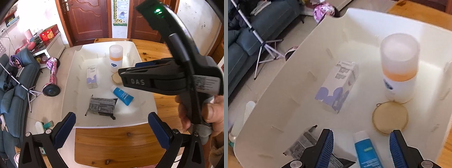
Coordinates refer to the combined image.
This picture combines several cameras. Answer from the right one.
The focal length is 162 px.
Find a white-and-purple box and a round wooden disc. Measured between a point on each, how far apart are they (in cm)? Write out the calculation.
White-and-purple box: at (338, 88), depth: about 25.0 cm
Round wooden disc: at (389, 118), depth: about 23.4 cm
Offset across the image: about 8.9 cm
Depth offset = 25.0 - 23.4 = 1.6 cm
Straight-line distance = sqrt(offset across the image^2 + depth offset^2) = sqrt(8.9^2 + 1.6^2) = 9.0 cm
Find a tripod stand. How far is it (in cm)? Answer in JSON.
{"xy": [253, 28], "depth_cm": 97.9}
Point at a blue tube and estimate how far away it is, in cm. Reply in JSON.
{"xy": [369, 162], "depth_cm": 20.6}
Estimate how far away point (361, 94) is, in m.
0.277
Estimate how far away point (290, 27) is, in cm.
156.1
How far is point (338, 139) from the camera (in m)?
0.246
